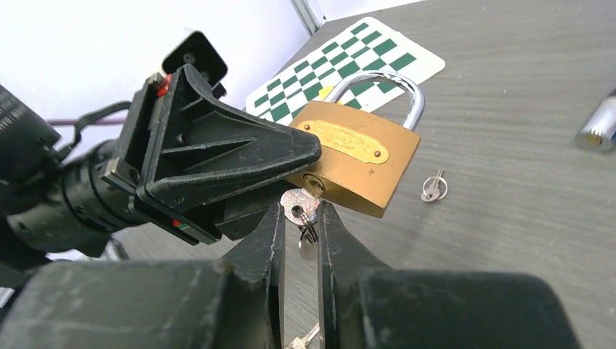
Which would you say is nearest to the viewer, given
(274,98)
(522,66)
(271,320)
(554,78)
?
(271,320)

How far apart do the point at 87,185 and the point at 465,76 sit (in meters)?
0.422

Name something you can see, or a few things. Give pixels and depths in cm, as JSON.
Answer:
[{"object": "small silver key", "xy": [298, 204], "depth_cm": 14.6}, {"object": "padlock", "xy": [356, 154], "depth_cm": 14.8}]

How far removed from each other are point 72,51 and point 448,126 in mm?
637

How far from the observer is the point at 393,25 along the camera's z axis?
60.6cm

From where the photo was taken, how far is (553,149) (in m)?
0.281

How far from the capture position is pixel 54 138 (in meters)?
0.193

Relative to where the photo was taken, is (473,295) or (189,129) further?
(189,129)

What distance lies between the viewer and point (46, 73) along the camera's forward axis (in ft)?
1.762

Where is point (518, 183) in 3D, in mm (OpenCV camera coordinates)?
(186, 7, 277)

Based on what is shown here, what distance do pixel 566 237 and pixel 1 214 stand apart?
15.22 inches

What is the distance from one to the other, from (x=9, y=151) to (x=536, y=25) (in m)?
0.540

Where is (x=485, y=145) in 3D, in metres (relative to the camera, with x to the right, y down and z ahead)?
(0.181, -0.031, 0.322)

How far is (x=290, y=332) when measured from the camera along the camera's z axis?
29.5 centimetres

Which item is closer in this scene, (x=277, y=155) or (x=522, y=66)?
(x=277, y=155)

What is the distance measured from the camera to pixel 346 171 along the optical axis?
14.4 centimetres

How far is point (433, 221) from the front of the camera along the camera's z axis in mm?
296

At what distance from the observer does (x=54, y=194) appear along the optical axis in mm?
188
